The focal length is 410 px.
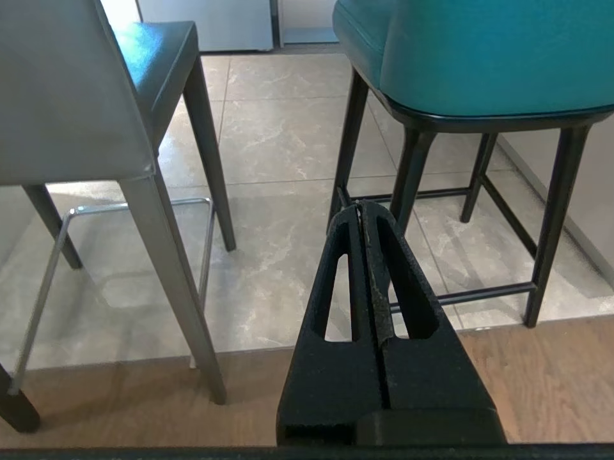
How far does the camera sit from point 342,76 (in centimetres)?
197.0

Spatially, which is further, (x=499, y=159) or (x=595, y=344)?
(x=499, y=159)

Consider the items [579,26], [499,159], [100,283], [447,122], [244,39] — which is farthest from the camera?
[244,39]

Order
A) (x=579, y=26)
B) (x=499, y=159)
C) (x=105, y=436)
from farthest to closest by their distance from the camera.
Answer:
(x=499, y=159)
(x=105, y=436)
(x=579, y=26)

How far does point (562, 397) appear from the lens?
2.698ft

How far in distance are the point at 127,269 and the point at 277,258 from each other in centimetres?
38.7

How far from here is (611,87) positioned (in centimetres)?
51.9

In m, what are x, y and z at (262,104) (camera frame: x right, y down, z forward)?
(-0.187, -0.533, 1.762)

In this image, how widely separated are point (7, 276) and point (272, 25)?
1.653m

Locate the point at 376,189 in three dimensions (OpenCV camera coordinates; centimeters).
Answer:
(22.9, -13.5, 135.3)

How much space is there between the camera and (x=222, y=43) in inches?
83.68

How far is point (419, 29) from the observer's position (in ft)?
1.510

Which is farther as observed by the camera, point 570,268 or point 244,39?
point 244,39

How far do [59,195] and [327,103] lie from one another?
106.3cm

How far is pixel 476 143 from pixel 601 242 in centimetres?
67.5

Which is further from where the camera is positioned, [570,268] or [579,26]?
[570,268]

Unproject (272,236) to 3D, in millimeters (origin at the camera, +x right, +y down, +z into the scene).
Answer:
(-96, 18, 1179)

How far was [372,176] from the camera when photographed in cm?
139.8

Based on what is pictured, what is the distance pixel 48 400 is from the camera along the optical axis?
2.784 ft

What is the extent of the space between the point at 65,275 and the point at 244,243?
45.6 cm

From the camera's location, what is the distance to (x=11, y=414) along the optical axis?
2.494 ft

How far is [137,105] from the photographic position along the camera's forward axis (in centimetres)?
43.1

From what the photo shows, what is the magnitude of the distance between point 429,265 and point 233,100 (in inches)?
45.14
